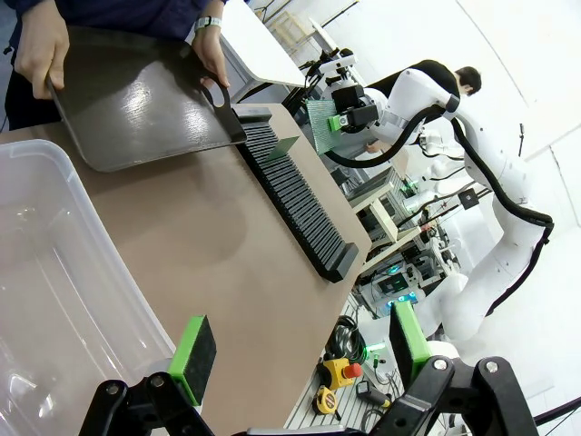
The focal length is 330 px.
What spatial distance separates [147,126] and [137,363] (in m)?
0.361

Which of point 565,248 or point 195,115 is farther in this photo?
point 565,248

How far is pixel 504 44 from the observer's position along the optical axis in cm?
264.0

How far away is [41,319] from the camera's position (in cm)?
27.8

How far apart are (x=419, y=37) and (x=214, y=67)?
326.5cm

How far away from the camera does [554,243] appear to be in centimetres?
296.4

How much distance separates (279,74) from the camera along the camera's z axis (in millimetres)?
1340

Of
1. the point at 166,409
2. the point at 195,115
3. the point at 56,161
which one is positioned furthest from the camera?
the point at 195,115

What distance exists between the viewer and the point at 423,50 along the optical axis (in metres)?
3.006

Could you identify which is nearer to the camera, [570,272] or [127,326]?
[127,326]

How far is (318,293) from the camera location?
75.2 centimetres

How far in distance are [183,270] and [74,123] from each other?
270 millimetres

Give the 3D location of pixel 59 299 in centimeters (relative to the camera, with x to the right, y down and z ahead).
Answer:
(-26.5, 8.8, 30.6)

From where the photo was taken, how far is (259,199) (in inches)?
29.04

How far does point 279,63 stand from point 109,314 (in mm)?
1413

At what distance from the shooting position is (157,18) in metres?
0.523

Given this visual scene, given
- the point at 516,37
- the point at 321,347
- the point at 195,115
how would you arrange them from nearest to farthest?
the point at 195,115 < the point at 321,347 < the point at 516,37

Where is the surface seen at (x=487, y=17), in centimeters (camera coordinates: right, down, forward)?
(214.5, -222.6, 260.7)

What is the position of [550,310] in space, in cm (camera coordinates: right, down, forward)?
(265.1, 88.9, 251.8)

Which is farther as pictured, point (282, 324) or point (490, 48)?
point (490, 48)

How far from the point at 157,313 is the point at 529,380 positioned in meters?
3.320

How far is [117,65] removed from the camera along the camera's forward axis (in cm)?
46.9

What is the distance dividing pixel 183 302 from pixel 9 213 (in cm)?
27.3
